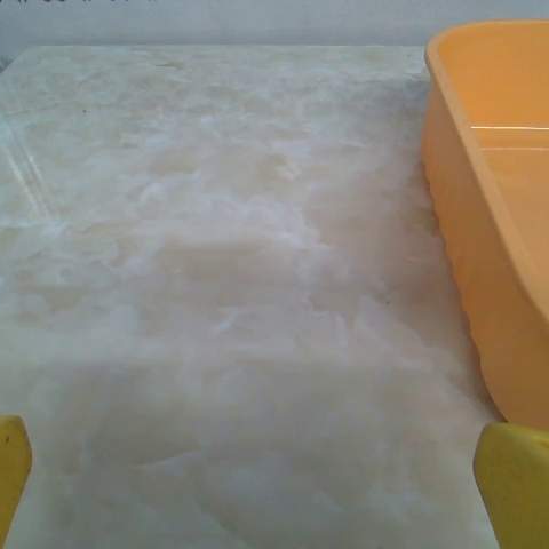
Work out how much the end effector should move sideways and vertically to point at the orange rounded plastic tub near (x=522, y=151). Correction is 16 cm right and 2 cm up.
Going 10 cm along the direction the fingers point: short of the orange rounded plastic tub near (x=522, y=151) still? Yes.
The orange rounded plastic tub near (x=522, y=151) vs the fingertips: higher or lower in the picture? In the picture, the orange rounded plastic tub near (x=522, y=151) appears higher than the fingertips.
